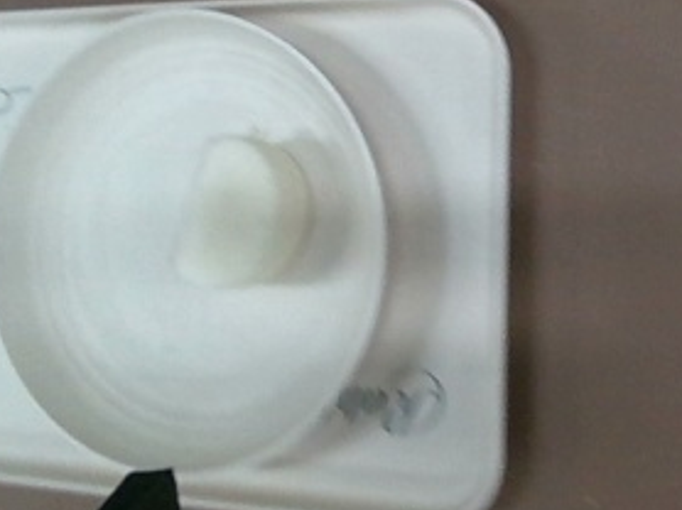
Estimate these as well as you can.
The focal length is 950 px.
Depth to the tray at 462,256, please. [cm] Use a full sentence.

Measured from the camera, the tray at 462,256 is 38.8 cm away.

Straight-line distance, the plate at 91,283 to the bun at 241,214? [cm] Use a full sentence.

The plate at 91,283 and the bun at 241,214 sit about 9.2 cm from each other.

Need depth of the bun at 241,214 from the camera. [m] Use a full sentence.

From where the picture was taken, the bun at 241,214 is about 0.421 m away.

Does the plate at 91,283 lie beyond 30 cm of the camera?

yes

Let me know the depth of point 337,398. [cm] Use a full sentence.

Point 337,398 is at a depth of 41.5 cm.

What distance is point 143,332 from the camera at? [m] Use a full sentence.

The distance from the camera to point 143,332 is 0.460 m.

